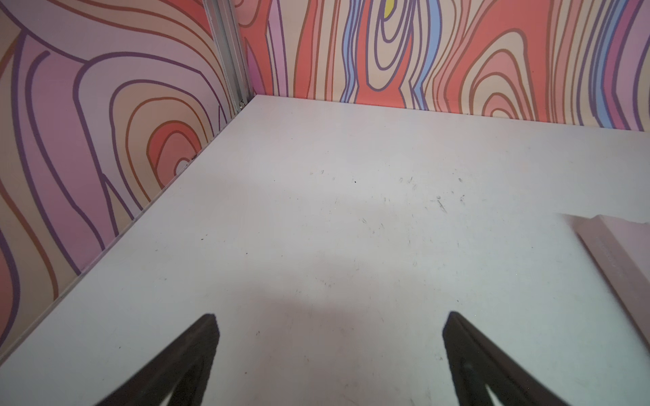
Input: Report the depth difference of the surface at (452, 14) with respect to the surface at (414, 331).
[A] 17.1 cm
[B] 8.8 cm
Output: A
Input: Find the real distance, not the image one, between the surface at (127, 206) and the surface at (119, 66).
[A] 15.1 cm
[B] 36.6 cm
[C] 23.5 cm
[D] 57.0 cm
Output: A
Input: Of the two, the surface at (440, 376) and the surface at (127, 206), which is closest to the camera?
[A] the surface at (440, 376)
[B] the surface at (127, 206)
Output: A
